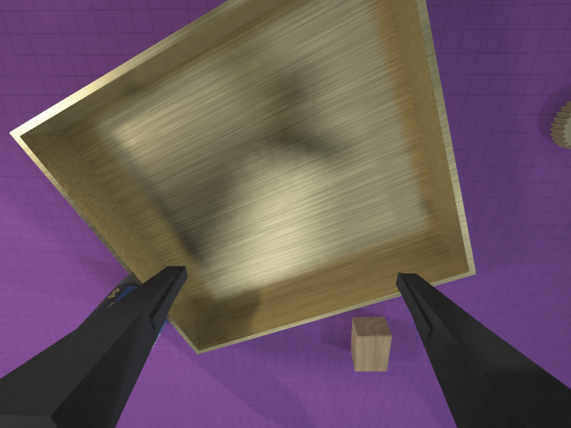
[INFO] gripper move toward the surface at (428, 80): 3.1 in to the right, 3.2 in up and 3.1 in forward
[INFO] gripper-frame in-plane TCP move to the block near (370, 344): 3.2 in to the right and 6.1 in down
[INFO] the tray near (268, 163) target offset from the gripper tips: 0.8 in to the left, 0.9 in up and 4.4 in forward
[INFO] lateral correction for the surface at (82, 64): left
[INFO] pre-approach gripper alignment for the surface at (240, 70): 1.5 in to the left and 3.5 in up
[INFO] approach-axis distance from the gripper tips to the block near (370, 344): 3.4 in
